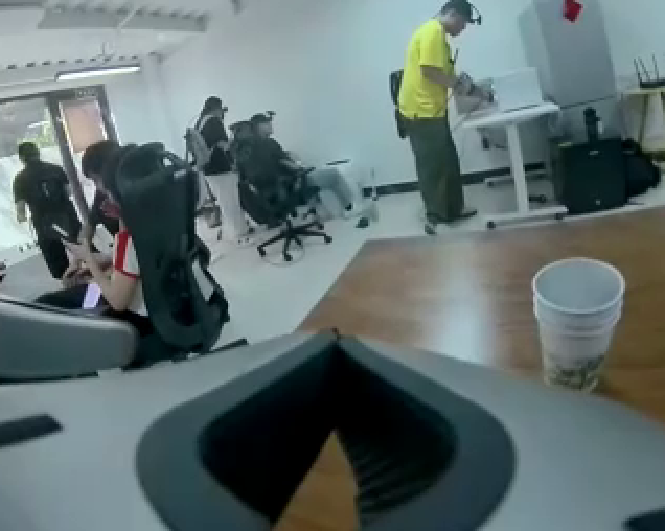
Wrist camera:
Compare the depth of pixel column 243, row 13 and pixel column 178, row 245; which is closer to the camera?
pixel column 178, row 245

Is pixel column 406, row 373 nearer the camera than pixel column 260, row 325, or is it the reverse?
pixel column 406, row 373

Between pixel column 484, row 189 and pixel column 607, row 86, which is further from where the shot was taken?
pixel column 484, row 189

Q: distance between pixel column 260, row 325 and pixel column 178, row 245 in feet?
2.8

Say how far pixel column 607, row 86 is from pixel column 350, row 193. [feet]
7.7

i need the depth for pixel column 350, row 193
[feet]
9.8

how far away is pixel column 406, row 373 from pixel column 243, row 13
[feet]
14.5

